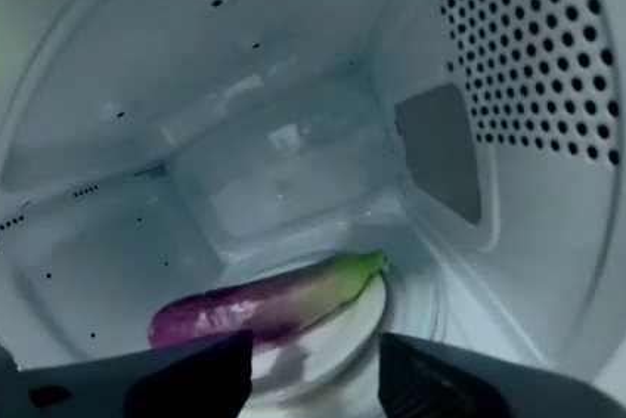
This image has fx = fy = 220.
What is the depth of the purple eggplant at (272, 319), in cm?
13.2
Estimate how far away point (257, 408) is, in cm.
10.6
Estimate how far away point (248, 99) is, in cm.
20.8
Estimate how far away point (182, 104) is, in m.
0.167
